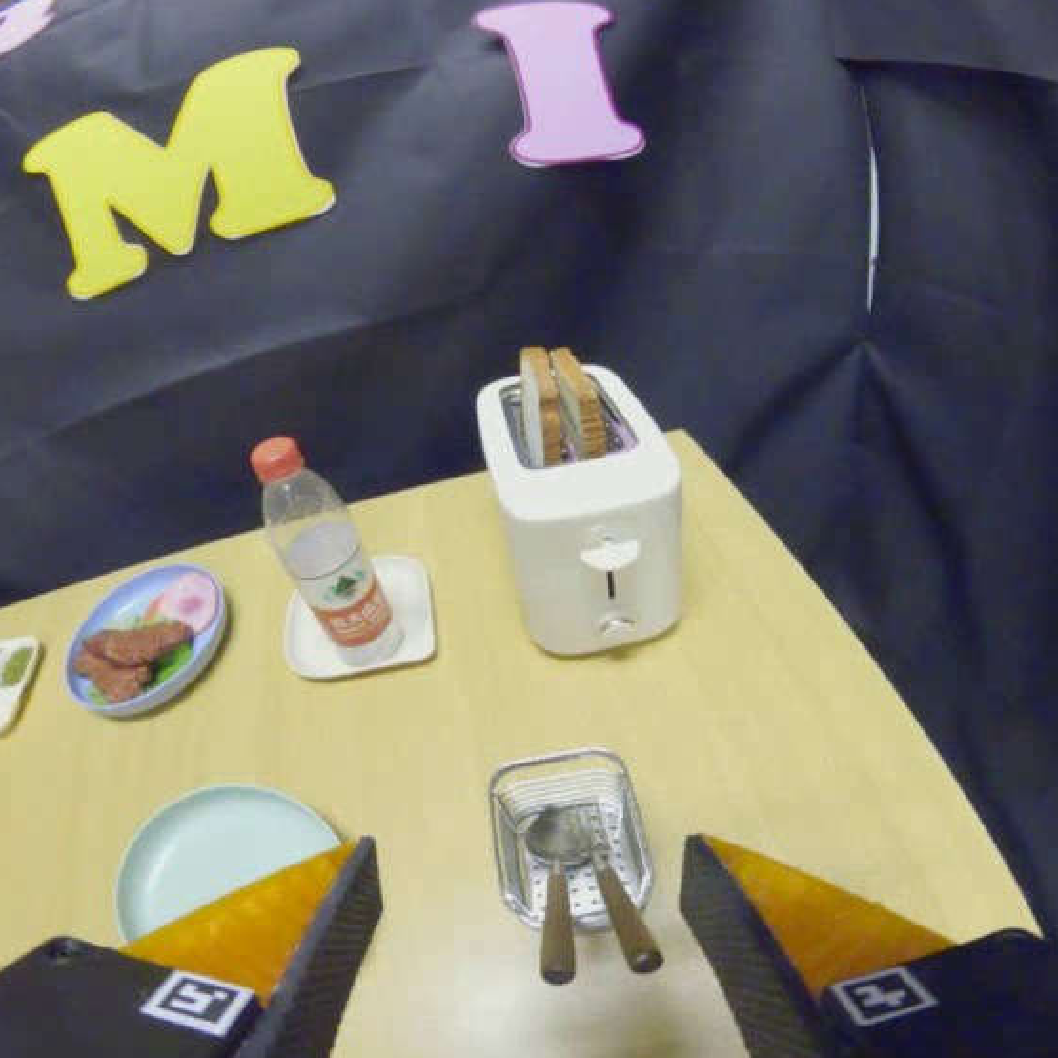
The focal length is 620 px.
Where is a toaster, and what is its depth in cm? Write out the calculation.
Pixel: (595, 509)
Opposite edges: (504, 526), (679, 484)
Span in the image = sqrt((679 - 504)^2 + (526 - 484)^2) = 180 px
Actual span: about 11.3 cm
Depth = focal length * actual span / span in the image = 620 * 11.3 / 180 = 38.9 cm
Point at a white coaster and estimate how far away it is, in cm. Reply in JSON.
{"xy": [315, 662], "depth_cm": 50.4}
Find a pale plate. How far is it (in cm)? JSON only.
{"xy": [231, 834], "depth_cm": 37.7}
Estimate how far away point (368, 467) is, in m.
0.79
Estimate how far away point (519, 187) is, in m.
0.57
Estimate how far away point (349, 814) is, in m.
0.40
